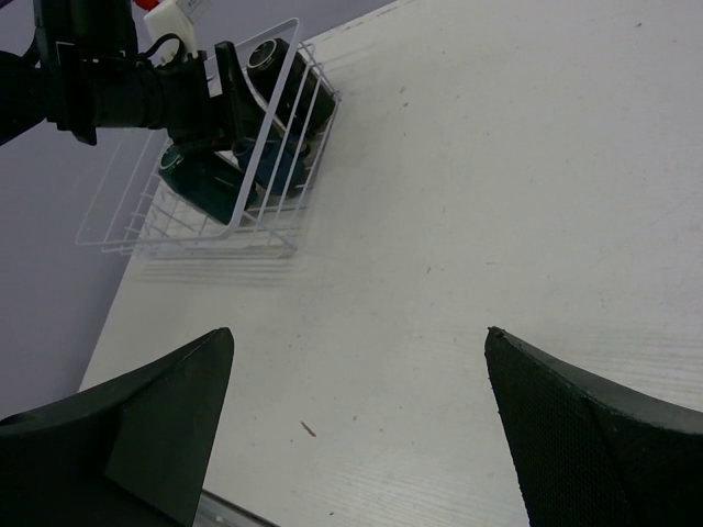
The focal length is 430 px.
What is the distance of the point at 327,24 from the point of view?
0.718m

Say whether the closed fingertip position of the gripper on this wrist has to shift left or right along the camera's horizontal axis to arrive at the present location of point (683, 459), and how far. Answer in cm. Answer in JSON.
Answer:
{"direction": "right", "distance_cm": 4.4}

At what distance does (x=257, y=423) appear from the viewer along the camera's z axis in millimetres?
475

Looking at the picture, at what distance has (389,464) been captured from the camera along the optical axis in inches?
14.64

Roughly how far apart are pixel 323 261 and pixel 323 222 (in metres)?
0.055

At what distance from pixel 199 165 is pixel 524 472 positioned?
20.06 inches

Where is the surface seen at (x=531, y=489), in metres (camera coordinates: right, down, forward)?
(0.043, 0.055, 0.107)

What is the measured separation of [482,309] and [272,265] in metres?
0.288

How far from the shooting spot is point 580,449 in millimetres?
83

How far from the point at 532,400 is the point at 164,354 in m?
0.622

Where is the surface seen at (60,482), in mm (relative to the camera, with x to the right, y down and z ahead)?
(-45, 32, 63)

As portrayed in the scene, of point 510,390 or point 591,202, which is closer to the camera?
point 510,390

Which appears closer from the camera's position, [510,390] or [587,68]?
[510,390]

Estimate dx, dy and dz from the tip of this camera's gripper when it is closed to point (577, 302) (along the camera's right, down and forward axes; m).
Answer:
(0.170, 0.007, 0.184)

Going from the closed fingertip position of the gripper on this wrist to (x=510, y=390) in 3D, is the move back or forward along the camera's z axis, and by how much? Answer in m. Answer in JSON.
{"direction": "back", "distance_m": 0.028}

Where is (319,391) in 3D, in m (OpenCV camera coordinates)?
(-0.042, 0.124, 0.443)

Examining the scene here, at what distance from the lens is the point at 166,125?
43.2 cm

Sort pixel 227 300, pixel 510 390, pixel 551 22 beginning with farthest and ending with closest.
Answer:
pixel 227 300 → pixel 551 22 → pixel 510 390

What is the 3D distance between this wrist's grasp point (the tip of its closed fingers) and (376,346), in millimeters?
280

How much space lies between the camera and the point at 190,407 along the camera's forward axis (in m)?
0.110

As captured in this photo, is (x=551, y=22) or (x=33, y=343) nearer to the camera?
(x=551, y=22)

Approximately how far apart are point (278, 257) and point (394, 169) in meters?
0.185

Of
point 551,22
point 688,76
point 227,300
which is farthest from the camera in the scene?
point 227,300

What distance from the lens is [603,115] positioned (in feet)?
1.234

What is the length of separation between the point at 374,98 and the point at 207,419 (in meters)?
0.520

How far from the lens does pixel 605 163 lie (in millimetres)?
360

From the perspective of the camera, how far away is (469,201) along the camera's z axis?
1.389ft
